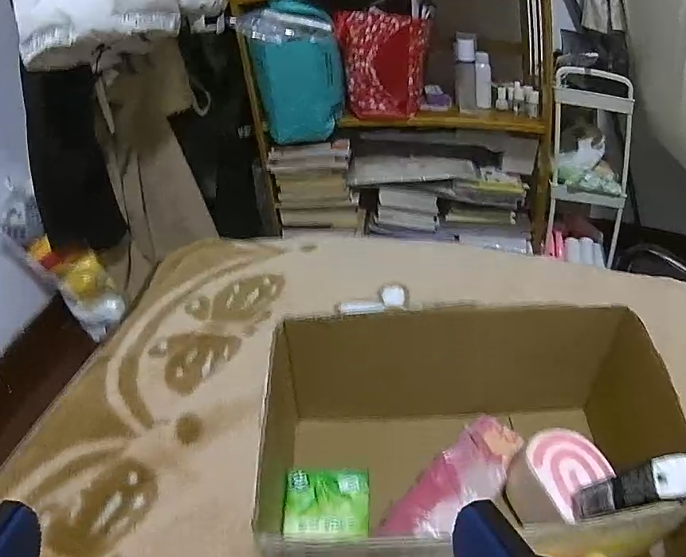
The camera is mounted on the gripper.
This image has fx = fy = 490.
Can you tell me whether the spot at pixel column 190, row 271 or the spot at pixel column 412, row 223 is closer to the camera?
The spot at pixel column 190, row 271
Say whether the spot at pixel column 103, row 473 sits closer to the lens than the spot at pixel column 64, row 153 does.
Yes
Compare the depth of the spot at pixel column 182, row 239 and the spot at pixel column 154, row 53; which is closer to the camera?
The spot at pixel column 154, row 53
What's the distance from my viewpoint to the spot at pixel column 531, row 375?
Approx. 336mm
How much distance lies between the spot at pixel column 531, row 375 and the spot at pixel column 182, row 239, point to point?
Approx. 1012mm
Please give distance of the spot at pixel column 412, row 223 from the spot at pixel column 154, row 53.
Approx. 739mm
